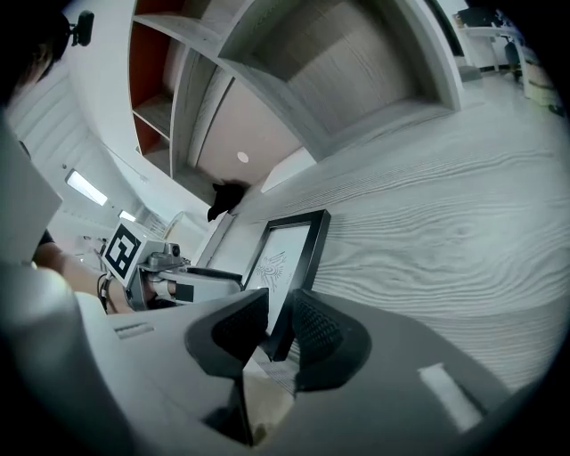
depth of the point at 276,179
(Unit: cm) approximately 36.3 centimetres
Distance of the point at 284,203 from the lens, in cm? approximately 25.9 centimetres
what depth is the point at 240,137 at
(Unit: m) approximately 0.398 metres
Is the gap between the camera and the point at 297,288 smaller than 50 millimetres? no
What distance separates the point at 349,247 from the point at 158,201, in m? approximately 2.642 metres
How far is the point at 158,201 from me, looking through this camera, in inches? approximately 67.3 inches
